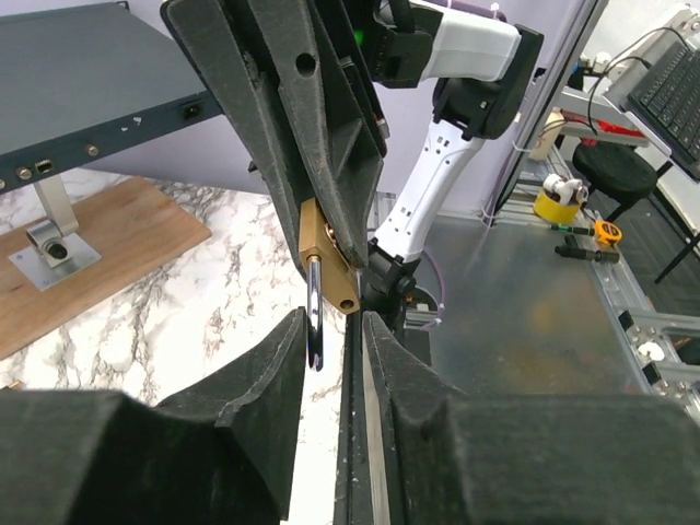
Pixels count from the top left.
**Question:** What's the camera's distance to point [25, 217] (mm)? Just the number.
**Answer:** 756

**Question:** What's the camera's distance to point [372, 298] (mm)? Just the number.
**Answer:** 691

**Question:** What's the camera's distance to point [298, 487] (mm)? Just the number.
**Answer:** 533

